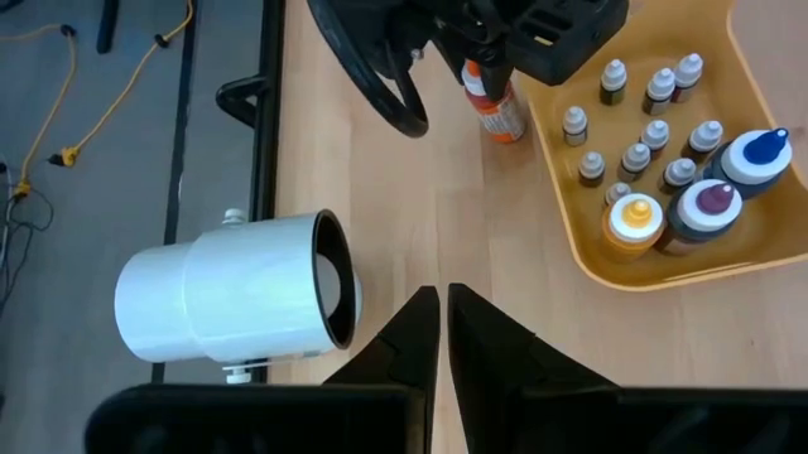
Query: Is the purple-tipped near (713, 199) on the right-hand or left-hand side of the white cylinder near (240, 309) in this picture?
Result: right
Query: Where the white cylinder is the reference, is the blue-tipped right or left of it in the photo?
Result: right
Query: Please state how far the orange-yellow plastic tray near (677, 27) has to travel left/right, up/down and forward/back, in directions relative to the camera, to get to the white cylinder near (240, 309). [metres]
Result: left: 0.314, down: 0.206, back: 0.035
Query: To get the blue-tipped onto the orange-yellow plastic tray near (677, 27), is the required image direction down or up?
Result: up
Query: For reaching the orange-yellow plastic tray near (677, 27), does the purple-tipped go up or down in the picture?
Result: up
Query: Would a finger opening of 0.05 m be too small for the white cylinder?
Result: Yes.
